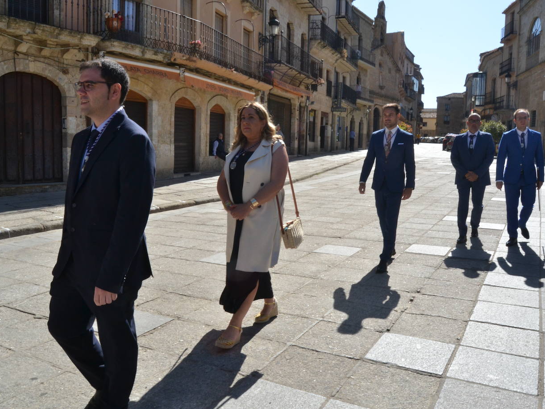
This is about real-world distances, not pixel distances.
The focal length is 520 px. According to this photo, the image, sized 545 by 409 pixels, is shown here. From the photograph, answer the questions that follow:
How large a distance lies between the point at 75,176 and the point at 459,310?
327cm

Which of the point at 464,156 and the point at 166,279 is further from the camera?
the point at 464,156

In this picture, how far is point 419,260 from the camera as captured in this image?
6.16 metres

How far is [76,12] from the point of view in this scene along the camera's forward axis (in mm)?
13434

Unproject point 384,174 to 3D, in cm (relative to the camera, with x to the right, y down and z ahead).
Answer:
(123, -33, 576)

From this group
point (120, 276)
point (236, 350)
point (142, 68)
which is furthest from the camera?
point (142, 68)

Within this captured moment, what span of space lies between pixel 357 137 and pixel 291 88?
20.5 metres

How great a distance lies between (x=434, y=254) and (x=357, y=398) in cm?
395

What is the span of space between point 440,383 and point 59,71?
41.6 ft

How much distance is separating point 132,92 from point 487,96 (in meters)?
45.2

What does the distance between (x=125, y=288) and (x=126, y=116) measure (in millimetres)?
834

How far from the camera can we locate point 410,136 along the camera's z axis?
575 centimetres

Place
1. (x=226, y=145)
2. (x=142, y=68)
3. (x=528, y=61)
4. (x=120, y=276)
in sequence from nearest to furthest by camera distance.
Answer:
(x=120, y=276) → (x=142, y=68) → (x=226, y=145) → (x=528, y=61)

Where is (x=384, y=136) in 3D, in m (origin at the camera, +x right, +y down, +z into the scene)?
(1.27, -0.77, 5.91)

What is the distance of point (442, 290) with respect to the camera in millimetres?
4922

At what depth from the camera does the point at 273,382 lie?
307 centimetres

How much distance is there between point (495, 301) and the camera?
459 cm

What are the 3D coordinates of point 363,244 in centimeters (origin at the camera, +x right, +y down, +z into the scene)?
(126, 55, 718)

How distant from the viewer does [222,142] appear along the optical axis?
20.3 metres

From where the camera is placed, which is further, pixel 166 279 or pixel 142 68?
pixel 142 68

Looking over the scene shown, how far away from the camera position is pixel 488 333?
3.80 m

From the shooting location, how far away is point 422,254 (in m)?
6.48

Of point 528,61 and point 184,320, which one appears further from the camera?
point 528,61
